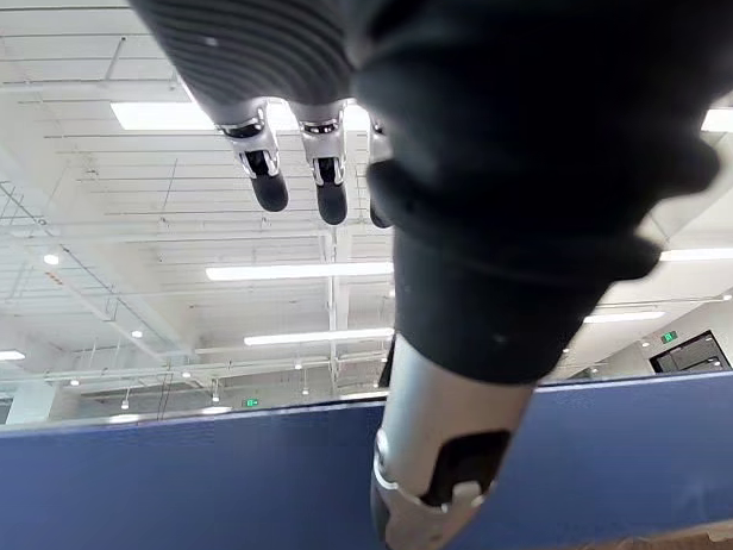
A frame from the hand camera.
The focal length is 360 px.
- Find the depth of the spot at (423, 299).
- Close to 0.066 m.
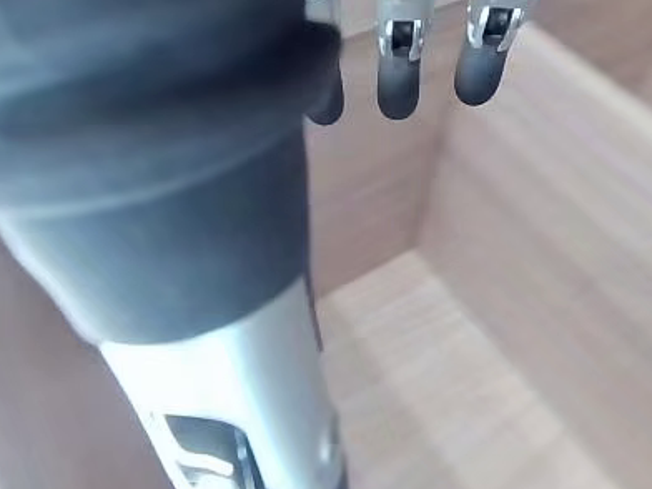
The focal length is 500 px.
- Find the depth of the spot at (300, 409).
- Close to 0.085 m.
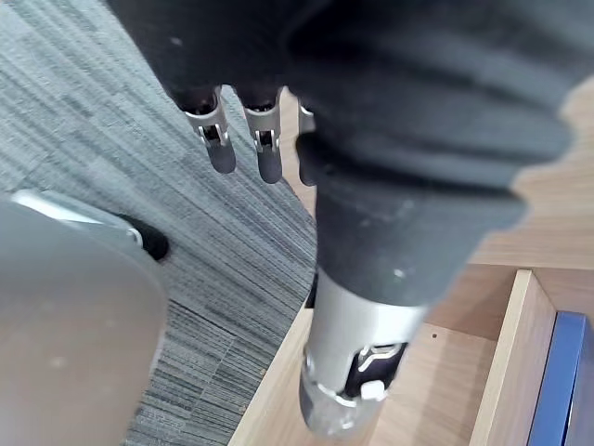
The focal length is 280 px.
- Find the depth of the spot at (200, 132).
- Close to 0.156 m.
